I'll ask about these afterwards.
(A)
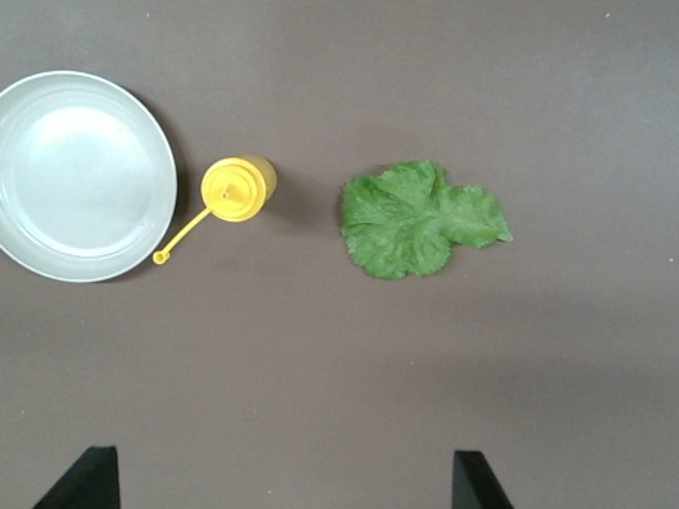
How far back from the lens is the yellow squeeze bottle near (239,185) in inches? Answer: 16.2
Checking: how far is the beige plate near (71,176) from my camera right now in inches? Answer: 21.7
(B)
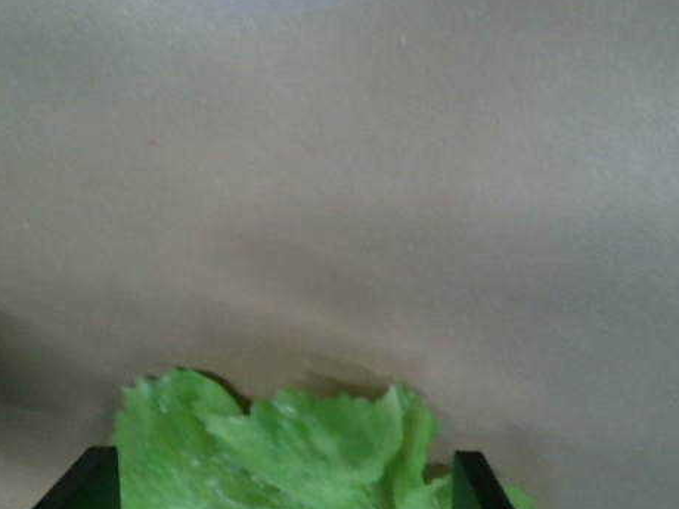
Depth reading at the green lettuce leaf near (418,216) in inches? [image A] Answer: 22.0
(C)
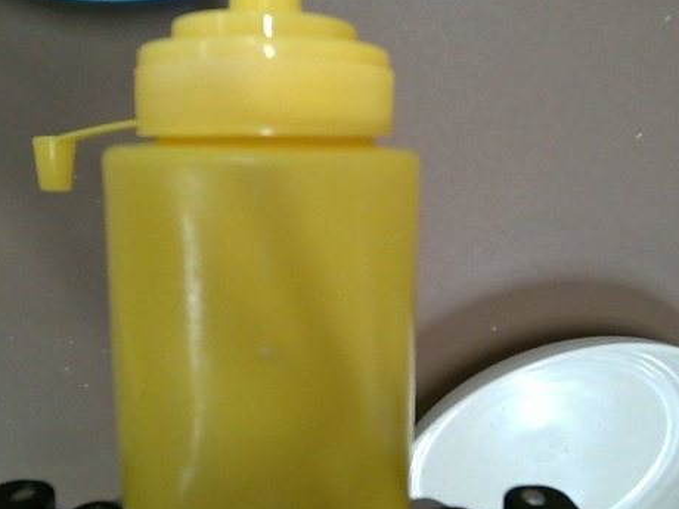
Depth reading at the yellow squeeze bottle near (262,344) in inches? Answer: 3.0
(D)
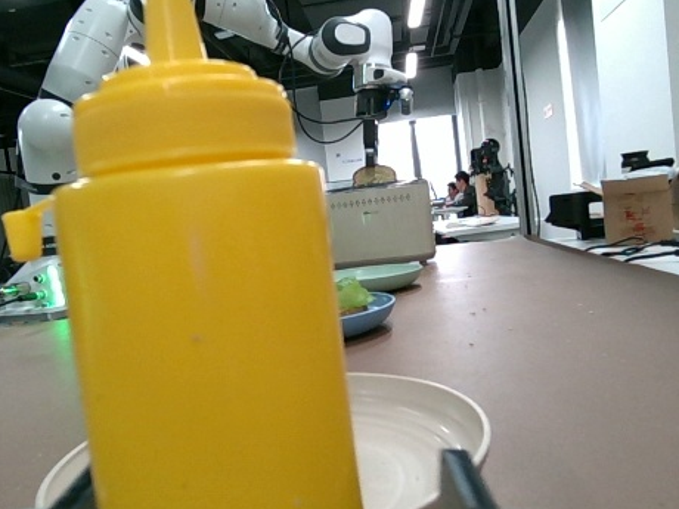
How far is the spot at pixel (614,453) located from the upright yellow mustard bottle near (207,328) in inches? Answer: 9.9
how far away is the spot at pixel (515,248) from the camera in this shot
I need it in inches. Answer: 52.5
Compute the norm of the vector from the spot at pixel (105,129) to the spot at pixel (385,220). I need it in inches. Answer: 44.7
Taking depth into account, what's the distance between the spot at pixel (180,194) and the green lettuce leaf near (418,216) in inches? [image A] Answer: 9.2
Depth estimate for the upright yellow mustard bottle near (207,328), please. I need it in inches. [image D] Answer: 3.3
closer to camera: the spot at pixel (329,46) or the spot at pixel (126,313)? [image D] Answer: spot at pixel (126,313)
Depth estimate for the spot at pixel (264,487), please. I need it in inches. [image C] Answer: 3.1
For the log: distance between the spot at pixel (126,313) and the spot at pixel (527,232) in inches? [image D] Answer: 65.4
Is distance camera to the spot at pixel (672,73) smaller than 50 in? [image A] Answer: Yep
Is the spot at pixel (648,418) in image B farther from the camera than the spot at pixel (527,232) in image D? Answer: Nope
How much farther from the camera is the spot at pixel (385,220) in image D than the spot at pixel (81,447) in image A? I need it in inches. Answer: 23.8
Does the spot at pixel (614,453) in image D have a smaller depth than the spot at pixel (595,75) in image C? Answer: Nope
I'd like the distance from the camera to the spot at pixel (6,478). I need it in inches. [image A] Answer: 24.2
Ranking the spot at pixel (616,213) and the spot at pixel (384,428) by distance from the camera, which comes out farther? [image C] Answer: spot at pixel (616,213)
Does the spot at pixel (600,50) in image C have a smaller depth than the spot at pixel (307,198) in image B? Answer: Nope
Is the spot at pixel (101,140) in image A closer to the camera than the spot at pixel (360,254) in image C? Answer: Nope
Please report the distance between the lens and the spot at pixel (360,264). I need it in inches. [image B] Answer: 6.9
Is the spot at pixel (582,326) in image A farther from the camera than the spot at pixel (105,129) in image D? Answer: Yep
